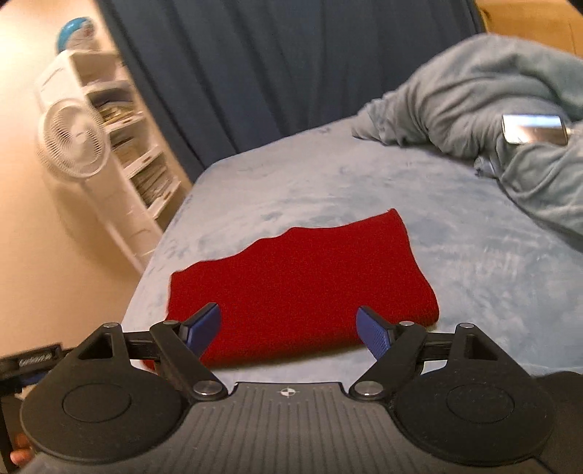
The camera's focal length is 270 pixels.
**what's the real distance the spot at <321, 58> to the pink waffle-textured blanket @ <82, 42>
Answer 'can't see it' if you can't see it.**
can't see it

**What's the range from the camera to the crumpled grey-blue blanket @ <492, 120>? Answer 'can't see it' if you can't see it.**
It's 45.6 centimetres away.

**How far into the scene is the spot at <227, 107>, counting from the camera?**
Roughly 135.0 centimetres from the viewpoint.

**What is the distance between the camera and the spot at <360, 211>?**
It's 64.8 centimetres away.

